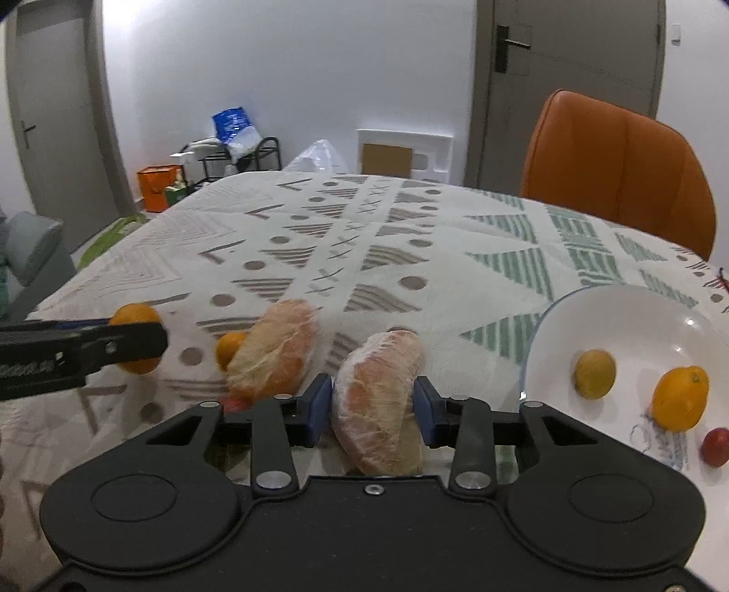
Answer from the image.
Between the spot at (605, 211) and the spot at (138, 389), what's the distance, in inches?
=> 28.8 in
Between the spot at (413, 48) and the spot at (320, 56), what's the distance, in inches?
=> 17.9 in
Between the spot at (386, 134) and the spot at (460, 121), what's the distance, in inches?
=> 13.9 in
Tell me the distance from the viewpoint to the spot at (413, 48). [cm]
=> 119.5 cm
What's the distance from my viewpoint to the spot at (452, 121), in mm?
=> 1357 mm
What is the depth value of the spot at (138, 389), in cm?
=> 16.6 cm
